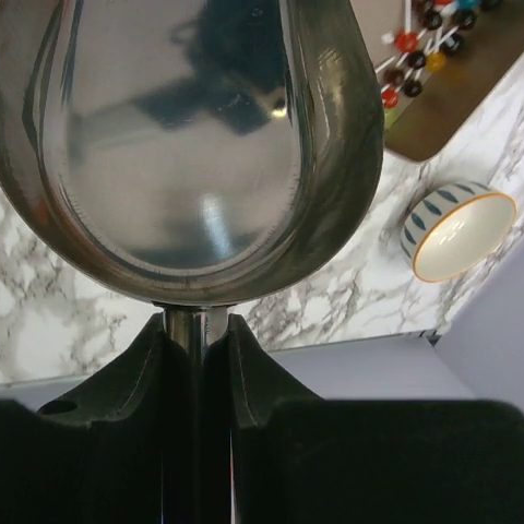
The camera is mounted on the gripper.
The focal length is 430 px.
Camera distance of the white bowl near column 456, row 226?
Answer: 18.2 in
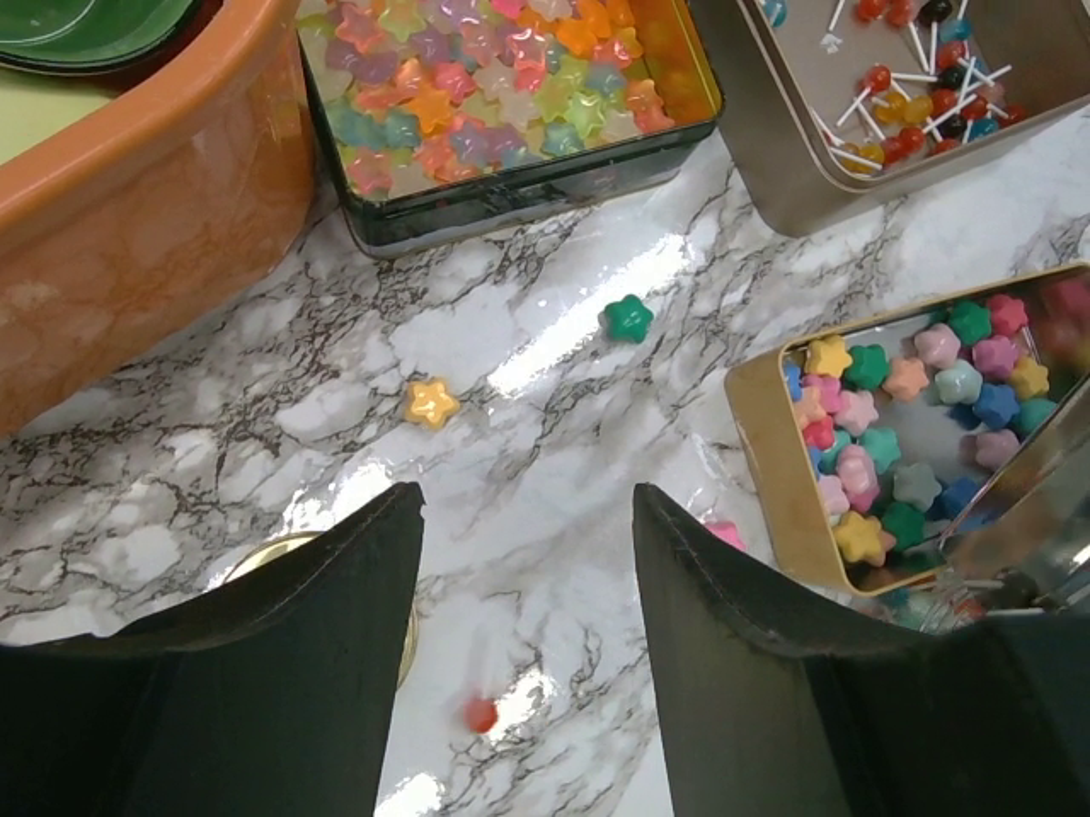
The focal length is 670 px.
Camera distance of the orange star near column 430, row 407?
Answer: 11.3 in
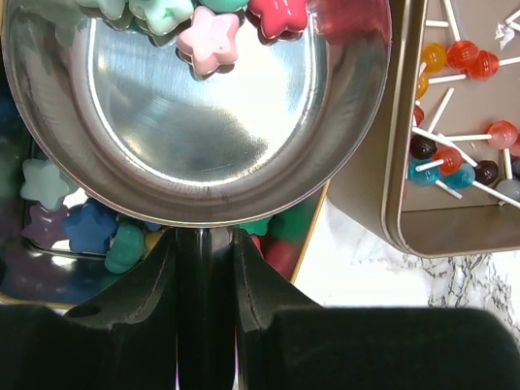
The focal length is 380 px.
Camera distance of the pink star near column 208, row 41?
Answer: 5.3 in
